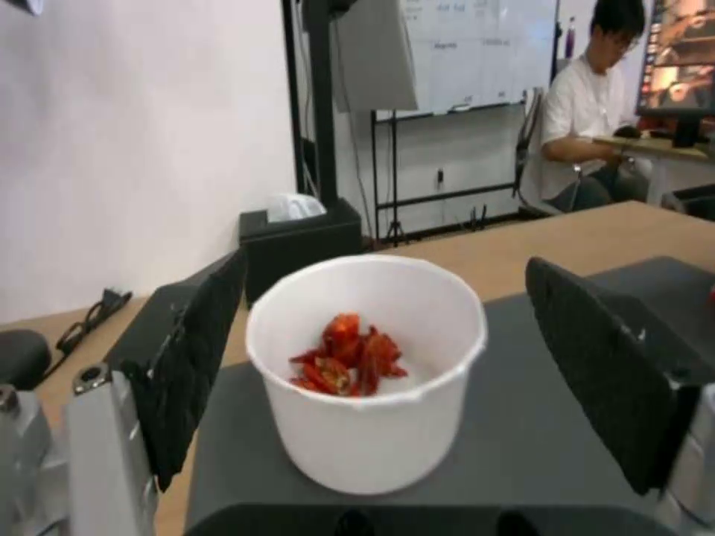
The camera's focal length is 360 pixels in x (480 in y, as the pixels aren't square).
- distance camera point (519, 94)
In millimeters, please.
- Approx. 3124 millimeters.
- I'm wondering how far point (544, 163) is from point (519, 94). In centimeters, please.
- Approx. 129.7 centimeters.
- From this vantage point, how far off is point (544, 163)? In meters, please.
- Approx. 2.072 meters.
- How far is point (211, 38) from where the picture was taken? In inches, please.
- Approx. 23.7 inches.
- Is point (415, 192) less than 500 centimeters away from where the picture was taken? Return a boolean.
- True
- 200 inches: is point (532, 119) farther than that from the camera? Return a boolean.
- False
